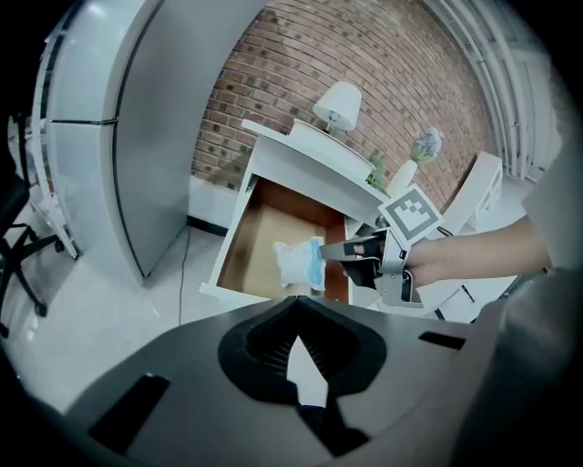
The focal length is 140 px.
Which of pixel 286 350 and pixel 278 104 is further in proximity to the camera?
pixel 278 104

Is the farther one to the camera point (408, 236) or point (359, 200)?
point (359, 200)

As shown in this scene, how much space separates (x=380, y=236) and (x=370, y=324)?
0.140 m

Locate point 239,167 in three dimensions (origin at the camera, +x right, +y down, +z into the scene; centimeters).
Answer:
(-31.7, -38.0, 73.7)

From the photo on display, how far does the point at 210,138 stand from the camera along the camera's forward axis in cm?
61.6

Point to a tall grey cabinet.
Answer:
[109,137]

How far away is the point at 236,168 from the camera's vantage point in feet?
2.424

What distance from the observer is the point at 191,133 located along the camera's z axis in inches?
19.24

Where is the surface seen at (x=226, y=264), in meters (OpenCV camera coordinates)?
(-0.138, 0.068, 0.264)

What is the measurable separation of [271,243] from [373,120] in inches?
36.19

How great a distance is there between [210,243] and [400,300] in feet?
3.180

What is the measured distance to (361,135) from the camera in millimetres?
679

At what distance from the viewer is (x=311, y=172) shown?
10.86 inches

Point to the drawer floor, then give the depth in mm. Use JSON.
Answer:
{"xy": [259, 242], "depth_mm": 363}

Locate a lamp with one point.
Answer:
[337,102]

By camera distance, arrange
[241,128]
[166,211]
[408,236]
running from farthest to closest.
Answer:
[241,128], [166,211], [408,236]

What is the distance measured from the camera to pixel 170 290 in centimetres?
51.5

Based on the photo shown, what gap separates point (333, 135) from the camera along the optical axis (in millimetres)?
678

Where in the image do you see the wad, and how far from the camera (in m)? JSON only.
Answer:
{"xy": [298, 264], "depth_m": 0.259}

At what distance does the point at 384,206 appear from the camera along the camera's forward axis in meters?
0.157

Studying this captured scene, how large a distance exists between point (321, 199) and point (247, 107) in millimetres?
689
